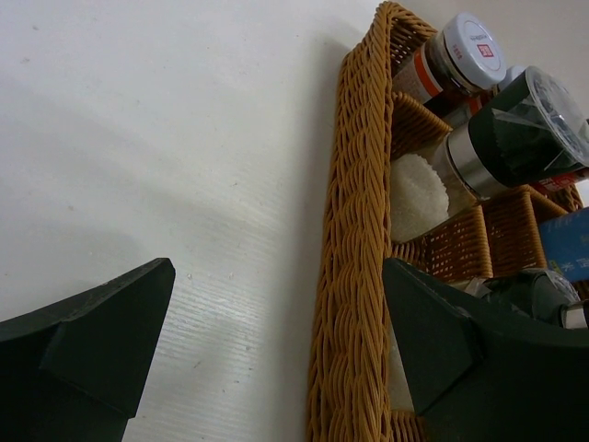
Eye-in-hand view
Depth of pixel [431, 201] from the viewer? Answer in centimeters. 23.5 cm.
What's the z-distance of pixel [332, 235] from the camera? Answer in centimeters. 24.1 cm.
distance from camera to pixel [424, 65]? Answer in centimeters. 28.0 cm.
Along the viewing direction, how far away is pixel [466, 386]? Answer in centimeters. 8.1 cm.
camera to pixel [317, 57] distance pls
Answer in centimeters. 33.1 cm.
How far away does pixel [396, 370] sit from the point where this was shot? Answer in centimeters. 18.4 cm.
